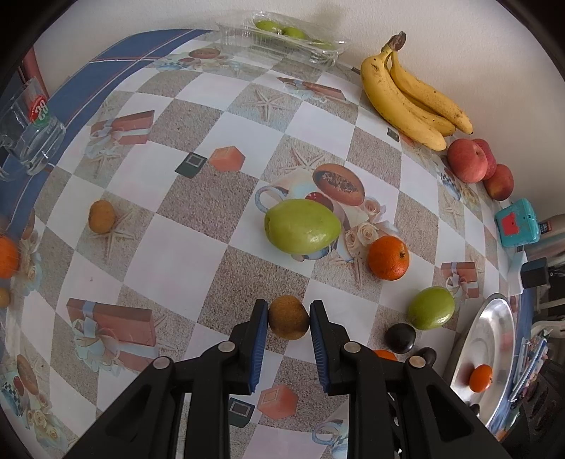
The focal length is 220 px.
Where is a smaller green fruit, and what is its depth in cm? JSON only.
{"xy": [431, 307], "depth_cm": 14.7}
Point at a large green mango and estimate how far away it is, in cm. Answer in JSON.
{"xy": [303, 226], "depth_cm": 13.6}
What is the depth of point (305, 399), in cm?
13.7
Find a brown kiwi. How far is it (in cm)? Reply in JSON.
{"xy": [288, 317], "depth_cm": 11.6}
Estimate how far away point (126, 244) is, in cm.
13.7
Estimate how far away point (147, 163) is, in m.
0.156
